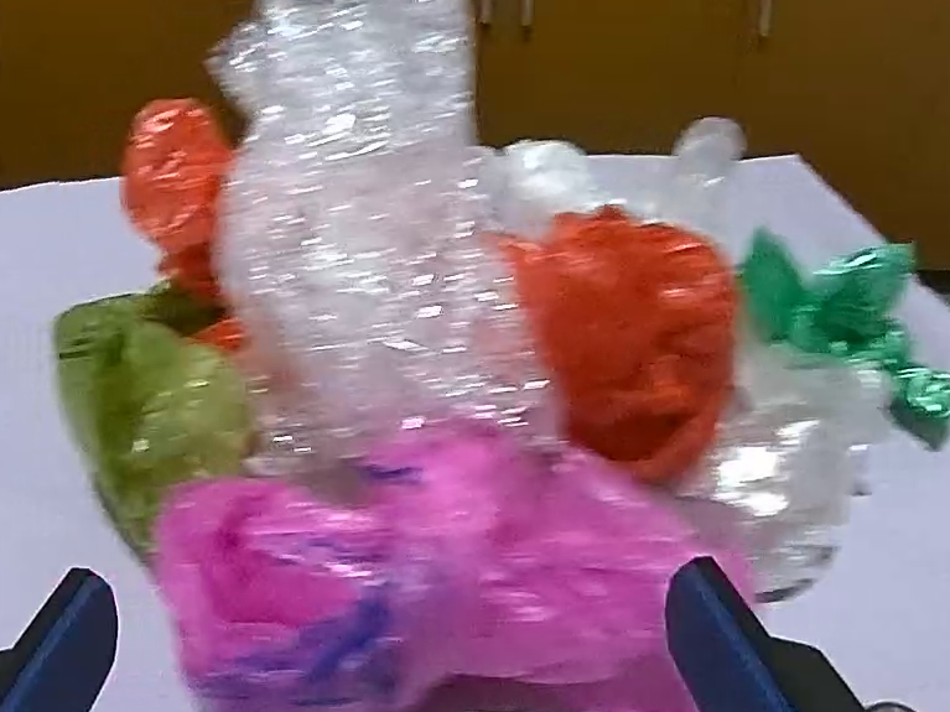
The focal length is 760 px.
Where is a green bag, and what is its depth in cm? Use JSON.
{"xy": [159, 412], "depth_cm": 21.6}
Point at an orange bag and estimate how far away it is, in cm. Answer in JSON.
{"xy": [627, 306], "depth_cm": 18.7}
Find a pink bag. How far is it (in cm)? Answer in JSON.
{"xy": [482, 557], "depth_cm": 16.0}
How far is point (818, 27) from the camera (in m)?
0.996
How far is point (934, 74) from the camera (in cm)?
103.7
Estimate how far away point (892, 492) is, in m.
0.237
